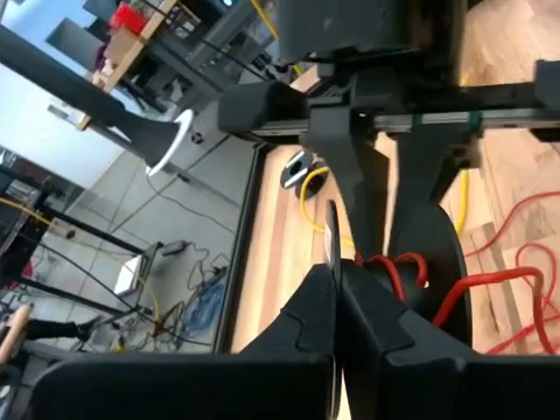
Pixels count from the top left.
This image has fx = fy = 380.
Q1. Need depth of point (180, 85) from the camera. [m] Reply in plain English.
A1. Point (180, 85) is at a depth of 3.309 metres.

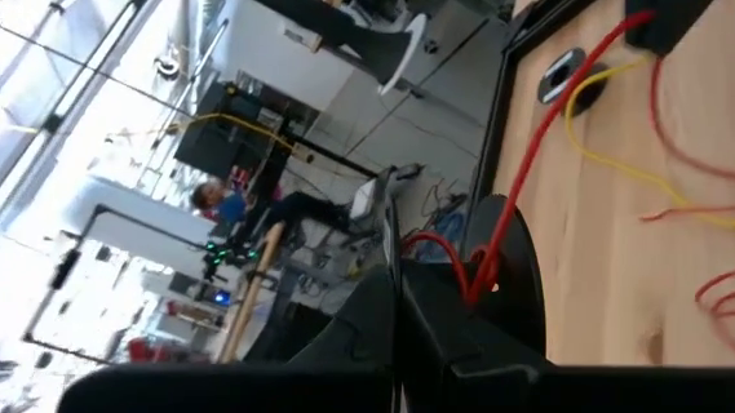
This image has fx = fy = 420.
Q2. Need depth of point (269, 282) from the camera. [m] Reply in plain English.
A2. Point (269, 282) is at a depth of 2.379 metres.

